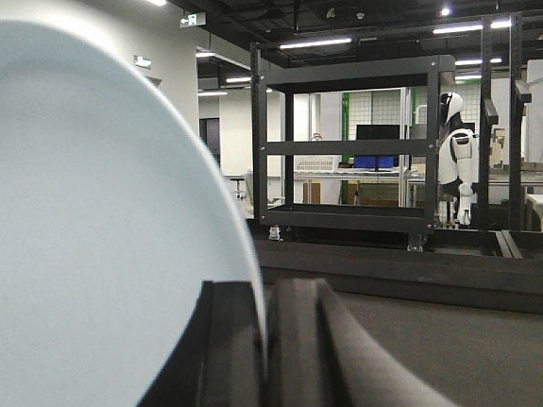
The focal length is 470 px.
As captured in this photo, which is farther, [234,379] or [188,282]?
[188,282]

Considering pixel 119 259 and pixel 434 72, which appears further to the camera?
pixel 434 72

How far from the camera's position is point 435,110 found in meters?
1.49

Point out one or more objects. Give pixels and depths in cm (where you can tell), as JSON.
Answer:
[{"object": "dark-framed rack", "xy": [356, 144]}, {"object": "dark felt table", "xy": [449, 350], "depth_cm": 77.0}, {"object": "raised black rail", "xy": [413, 270], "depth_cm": 101.1}, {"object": "white plate", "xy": [82, 238], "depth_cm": 15.0}]

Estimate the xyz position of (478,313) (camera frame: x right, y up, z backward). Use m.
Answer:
(0.395, -0.211, -0.922)

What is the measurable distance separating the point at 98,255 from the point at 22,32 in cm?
7.0

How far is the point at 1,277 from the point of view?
156 mm

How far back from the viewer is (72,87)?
0.14 metres

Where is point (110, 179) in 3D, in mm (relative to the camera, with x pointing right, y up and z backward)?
(-51, 8, -147)

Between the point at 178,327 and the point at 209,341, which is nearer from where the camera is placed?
the point at 209,341

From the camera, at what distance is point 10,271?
15.6 centimetres

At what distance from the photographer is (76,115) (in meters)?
0.15

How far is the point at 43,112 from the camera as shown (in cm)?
14.9

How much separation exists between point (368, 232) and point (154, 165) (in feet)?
4.94

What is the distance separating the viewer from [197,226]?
0.14 metres

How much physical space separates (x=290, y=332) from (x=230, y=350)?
13mm

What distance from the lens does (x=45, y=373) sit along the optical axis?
153 mm
